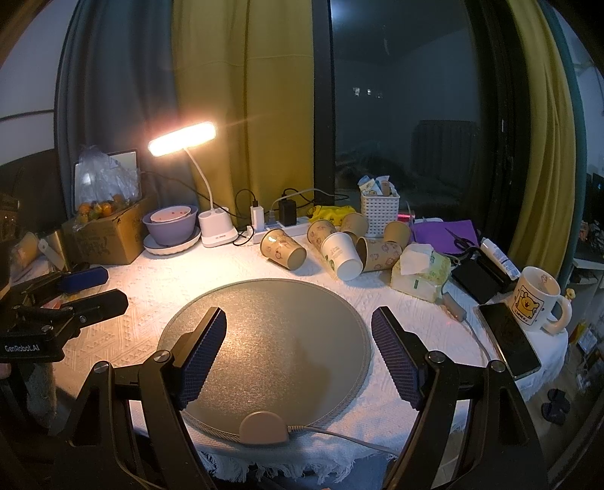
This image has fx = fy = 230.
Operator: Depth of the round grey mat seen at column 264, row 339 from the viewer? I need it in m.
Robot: 0.309
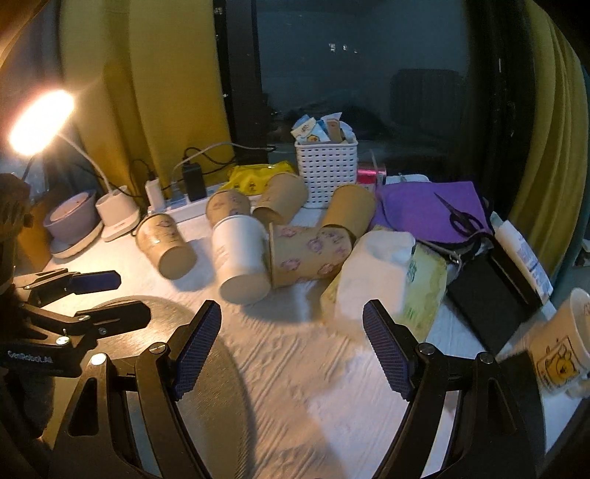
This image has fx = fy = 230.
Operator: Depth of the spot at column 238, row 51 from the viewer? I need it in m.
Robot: 0.322
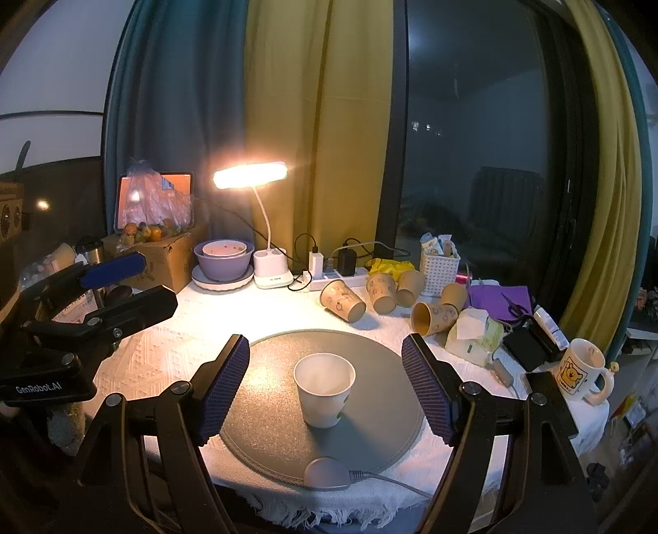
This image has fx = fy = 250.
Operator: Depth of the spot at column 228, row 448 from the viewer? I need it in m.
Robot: 0.235
